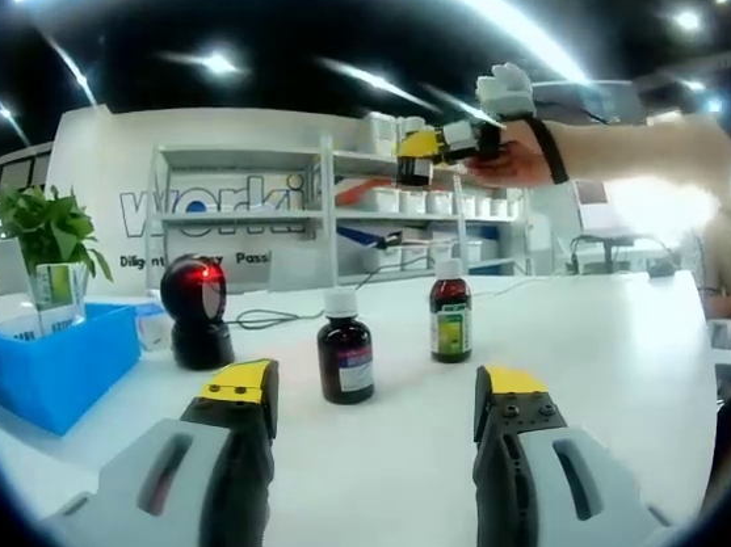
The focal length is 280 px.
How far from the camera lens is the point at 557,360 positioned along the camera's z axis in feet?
0.78

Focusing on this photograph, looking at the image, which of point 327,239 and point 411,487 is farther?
point 327,239

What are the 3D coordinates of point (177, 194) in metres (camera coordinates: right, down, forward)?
(-1.113, -0.443, 1.324)

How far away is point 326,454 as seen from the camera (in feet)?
0.50

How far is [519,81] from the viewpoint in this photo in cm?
22.7

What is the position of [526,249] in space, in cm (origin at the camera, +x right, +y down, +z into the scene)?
(142.5, -18.7, 215.9)

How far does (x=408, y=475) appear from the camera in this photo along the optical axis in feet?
0.41

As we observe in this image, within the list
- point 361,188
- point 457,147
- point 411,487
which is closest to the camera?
point 411,487

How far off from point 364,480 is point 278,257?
4.125ft

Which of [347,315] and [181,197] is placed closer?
[347,315]

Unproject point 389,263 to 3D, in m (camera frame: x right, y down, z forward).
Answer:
(0.136, -0.060, 1.601)

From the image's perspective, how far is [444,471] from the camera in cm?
12.4

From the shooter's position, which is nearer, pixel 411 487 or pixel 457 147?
pixel 411 487

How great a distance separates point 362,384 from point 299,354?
16.8cm

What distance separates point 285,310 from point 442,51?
2.32 meters

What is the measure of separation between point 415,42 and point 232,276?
85.01 inches

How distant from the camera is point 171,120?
4.229 ft

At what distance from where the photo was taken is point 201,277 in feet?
0.92

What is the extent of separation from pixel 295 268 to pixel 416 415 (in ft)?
3.86

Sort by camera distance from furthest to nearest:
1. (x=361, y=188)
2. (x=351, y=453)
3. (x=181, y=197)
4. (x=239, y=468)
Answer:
1. (x=361, y=188)
2. (x=181, y=197)
3. (x=351, y=453)
4. (x=239, y=468)

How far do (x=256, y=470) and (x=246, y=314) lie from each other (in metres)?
0.61

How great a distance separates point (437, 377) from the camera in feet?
0.86

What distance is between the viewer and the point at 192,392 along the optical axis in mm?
226
